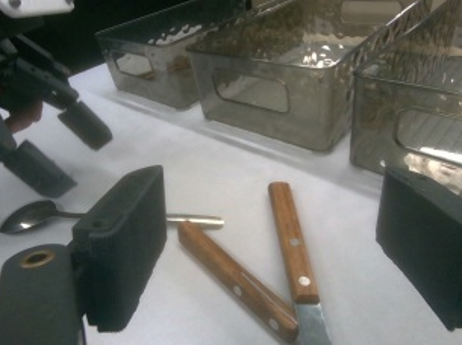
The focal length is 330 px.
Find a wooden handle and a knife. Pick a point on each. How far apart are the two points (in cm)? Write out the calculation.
Wooden handle: pixel (274, 312), depth ≈ 16.1 cm
Knife: pixel (303, 288), depth ≈ 16.6 cm
Difference in the image plane ≈ 1.8 cm
Depth difference = 16.6 - 16.1 = 0.5 cm
Total distance = sqrt(difference in the image plane^2 + depth difference^2) = sqrt(1.8^2 + 0.5^2) = 1.9 cm
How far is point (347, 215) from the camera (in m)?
0.22
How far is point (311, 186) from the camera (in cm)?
25.0
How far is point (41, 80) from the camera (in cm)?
24.5
